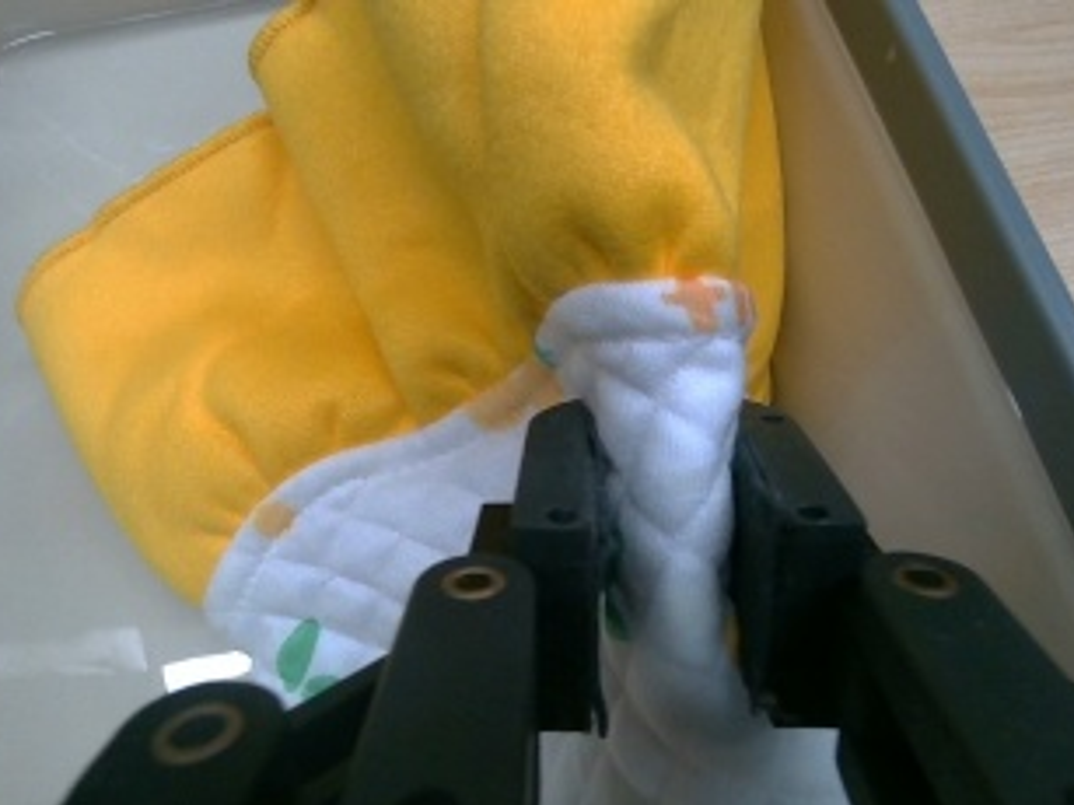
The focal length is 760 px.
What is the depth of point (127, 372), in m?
0.141
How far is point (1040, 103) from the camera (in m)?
0.211
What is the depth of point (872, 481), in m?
0.123
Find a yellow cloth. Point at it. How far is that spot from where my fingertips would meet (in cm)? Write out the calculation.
Where the fingertips would meet: at (642, 470), depth ≈ 11.4 cm
Yellow cloth: at (502, 152), depth ≈ 8.2 cm
Forward = object depth - fingertip depth = 8.2 - 11.4 = -3.2 cm
Right of the fingertips ≈ -1.8 cm
Down from the fingertips ≈ -3.7 cm
Distance = √(forward² + right² + down²) = √((-3.2)² + (-1.8)² + (-3.7)²) = 5.2 cm
